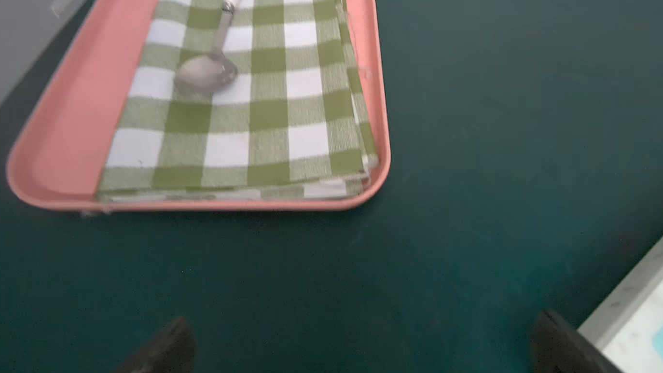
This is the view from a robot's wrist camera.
the spoon at (207, 74) forward distance from tips along the approach axis: 16 cm
the pink tray at (63, 116) forward offset from the gripper tips along the approach axis: 14 cm
fingertip-to-pink tray at (63, 116) lateral offset: 19 cm to the left
the spoon at (207, 74) lateral offset from the fingertips: 10 cm to the left
